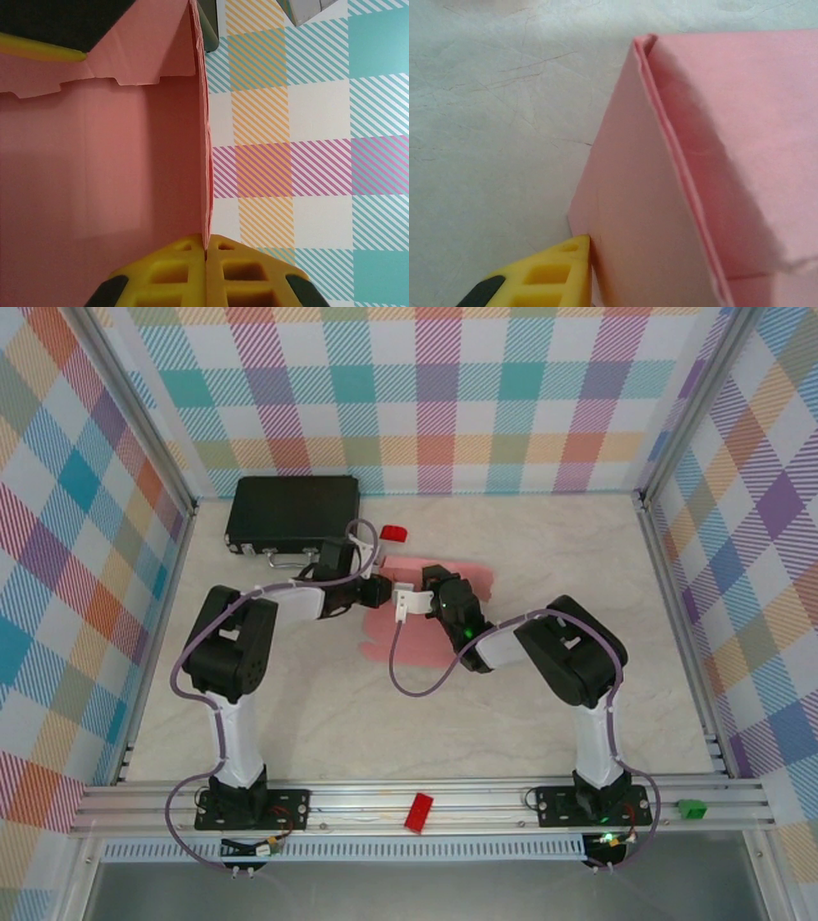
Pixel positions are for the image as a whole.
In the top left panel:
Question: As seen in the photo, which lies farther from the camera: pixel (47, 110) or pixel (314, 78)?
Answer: pixel (314, 78)

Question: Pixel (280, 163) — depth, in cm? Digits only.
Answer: 39.2

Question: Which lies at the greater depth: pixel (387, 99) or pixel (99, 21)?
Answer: pixel (387, 99)

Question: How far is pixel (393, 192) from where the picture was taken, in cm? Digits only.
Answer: 36.0

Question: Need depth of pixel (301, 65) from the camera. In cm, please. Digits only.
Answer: 37.1

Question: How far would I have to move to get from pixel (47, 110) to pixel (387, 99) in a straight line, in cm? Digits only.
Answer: 41.0

